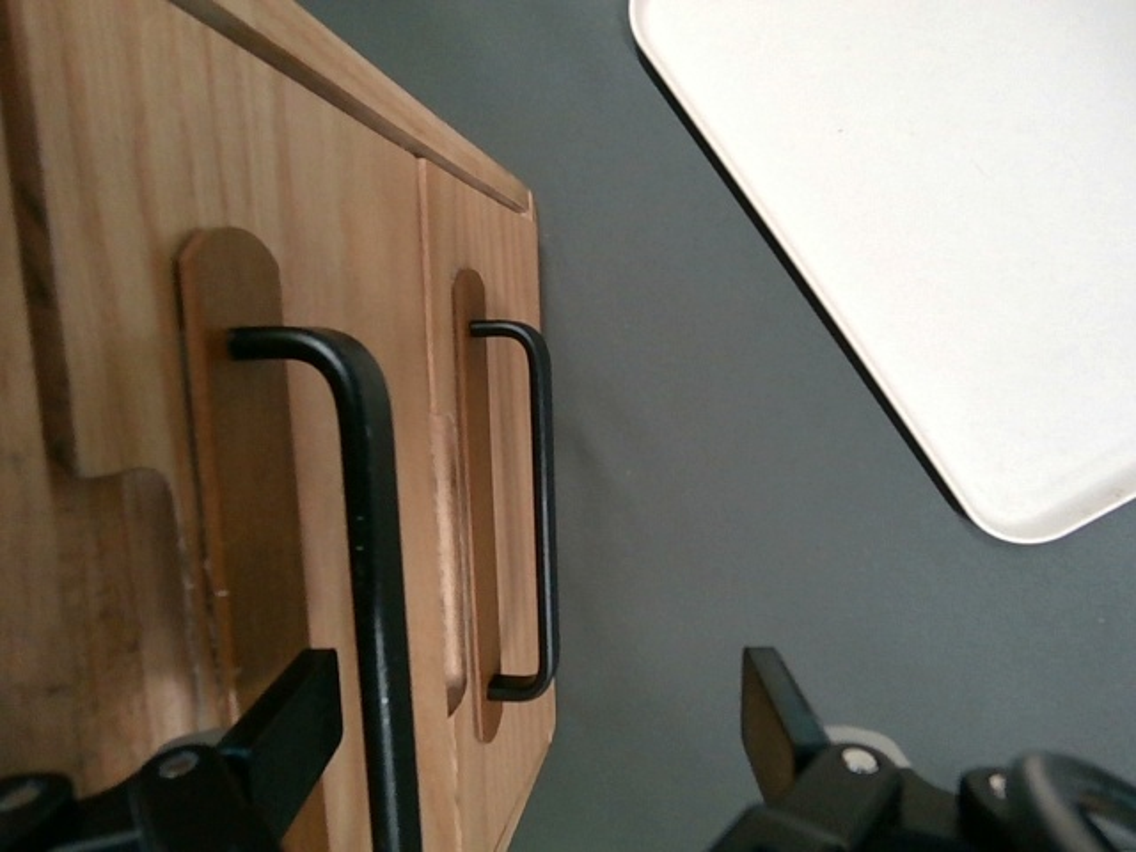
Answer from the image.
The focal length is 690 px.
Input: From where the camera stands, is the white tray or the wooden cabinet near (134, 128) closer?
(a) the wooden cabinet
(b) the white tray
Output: (a)
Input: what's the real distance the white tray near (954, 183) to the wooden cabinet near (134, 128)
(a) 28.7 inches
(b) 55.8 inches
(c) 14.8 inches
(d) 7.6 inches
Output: (c)
